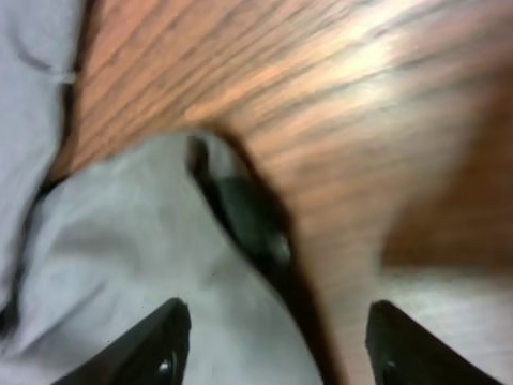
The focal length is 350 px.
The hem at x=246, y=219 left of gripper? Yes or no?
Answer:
Yes
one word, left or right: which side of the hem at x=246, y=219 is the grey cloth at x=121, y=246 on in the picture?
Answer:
Left
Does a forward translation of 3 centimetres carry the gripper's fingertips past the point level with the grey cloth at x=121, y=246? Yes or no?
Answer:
No
